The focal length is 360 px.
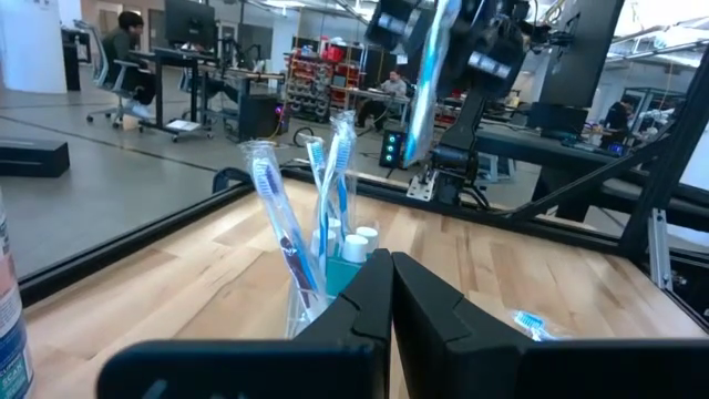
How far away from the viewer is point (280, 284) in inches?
17.36

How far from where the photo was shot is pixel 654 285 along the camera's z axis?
23.66 inches

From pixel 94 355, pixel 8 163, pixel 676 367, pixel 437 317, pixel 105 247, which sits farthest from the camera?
pixel 8 163

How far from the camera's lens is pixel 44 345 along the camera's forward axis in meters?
0.30

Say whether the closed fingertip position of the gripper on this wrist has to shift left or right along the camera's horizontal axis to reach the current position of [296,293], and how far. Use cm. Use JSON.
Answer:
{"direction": "left", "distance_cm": 6.3}

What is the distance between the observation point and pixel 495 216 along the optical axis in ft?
2.44

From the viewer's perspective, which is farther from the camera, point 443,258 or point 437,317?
point 443,258

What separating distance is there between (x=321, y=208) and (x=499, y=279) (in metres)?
0.35

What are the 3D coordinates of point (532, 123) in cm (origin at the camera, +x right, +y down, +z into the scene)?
(65.5, -29.9, 133.8)

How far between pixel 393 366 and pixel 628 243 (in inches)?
23.52

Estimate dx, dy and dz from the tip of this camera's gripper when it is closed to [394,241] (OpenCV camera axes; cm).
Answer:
(5.3, 4.5, 50.0)

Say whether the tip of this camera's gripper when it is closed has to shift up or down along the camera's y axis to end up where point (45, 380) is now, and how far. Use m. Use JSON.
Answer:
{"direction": "down", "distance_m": 0.119}

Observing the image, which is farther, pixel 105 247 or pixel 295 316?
pixel 105 247

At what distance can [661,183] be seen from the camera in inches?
25.35

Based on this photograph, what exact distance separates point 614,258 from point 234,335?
0.70m

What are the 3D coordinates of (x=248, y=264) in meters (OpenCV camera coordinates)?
(-0.142, 0.080, 0.468)

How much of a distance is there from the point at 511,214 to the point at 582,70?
0.62 m

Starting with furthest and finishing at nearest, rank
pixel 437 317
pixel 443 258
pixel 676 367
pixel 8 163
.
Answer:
1. pixel 8 163
2. pixel 443 258
3. pixel 437 317
4. pixel 676 367

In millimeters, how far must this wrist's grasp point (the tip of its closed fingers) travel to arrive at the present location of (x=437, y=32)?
314

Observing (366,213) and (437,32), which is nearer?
(437,32)

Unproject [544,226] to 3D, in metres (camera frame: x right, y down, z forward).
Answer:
(0.385, 0.048, 0.736)

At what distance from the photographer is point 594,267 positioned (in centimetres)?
63.0

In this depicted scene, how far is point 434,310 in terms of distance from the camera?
0.07 m

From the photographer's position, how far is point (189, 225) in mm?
536

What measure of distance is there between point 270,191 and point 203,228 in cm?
30.1

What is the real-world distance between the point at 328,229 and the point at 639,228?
65.3cm

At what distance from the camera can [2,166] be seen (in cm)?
253.2
